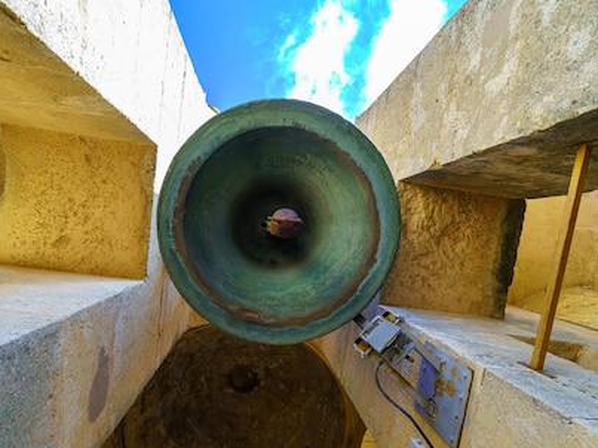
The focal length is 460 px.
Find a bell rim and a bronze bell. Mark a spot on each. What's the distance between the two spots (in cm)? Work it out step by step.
Bell rim: at (245, 125), depth: about 134.1 cm
Bronze bell: at (279, 221), depth: about 150.3 cm
Difference in the image plane: about 28.8 cm
Depth difference = 150.3 - 134.1 = 16.2 cm
Distance = sqrt(difference in the image plane^2 + depth difference^2) = sqrt(28.8^2 + 16.2^2) = 33.0 cm
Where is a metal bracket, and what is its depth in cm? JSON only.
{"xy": [428, 371], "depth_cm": 163.8}
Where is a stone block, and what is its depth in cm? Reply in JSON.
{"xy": [74, 203], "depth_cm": 205.8}
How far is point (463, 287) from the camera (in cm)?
239.2
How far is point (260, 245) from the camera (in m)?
1.71
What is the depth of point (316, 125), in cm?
134.5
